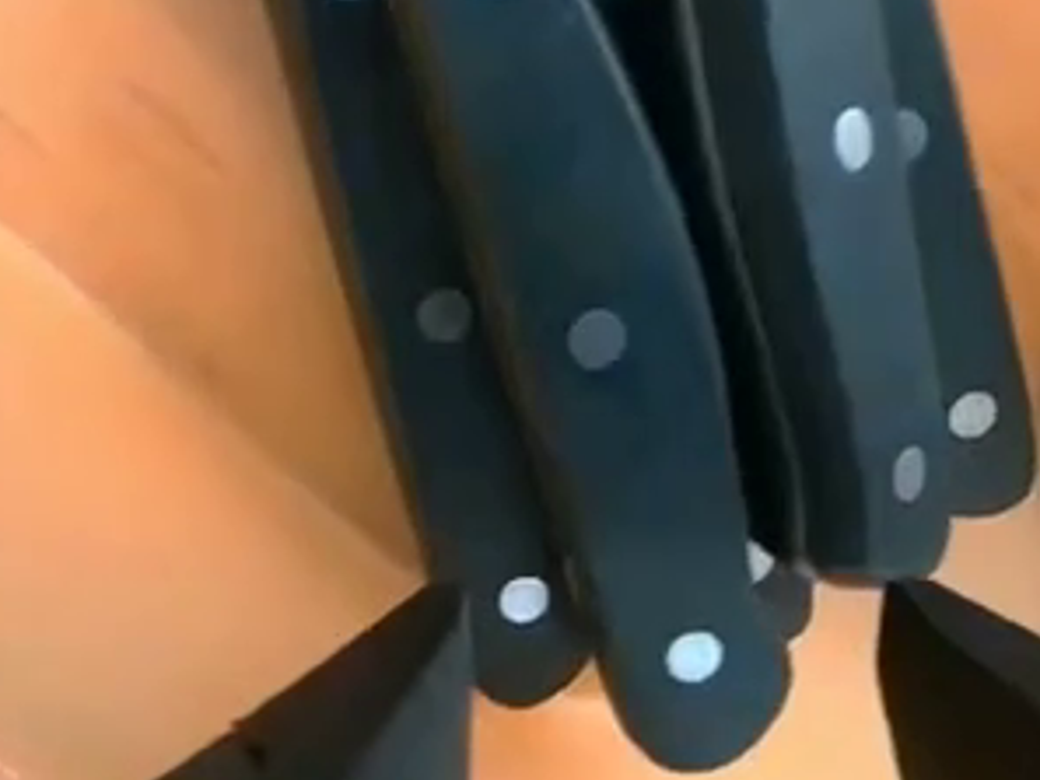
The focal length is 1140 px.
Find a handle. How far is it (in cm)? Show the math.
Position in the image: (551, 166)
Edge pixels: (481, 295), (685, 233)
Span in the image = √((685 - 481)² + (295 - 233)²) = 213 px
Actual span ≈ 2.0 cm
Distance from the camera = focal length · actual span / span in the image = 1140 · 2.0 / 213 = 10.7 cm
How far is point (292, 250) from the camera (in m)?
0.135
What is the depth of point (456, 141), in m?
0.103
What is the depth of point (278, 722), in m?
0.075
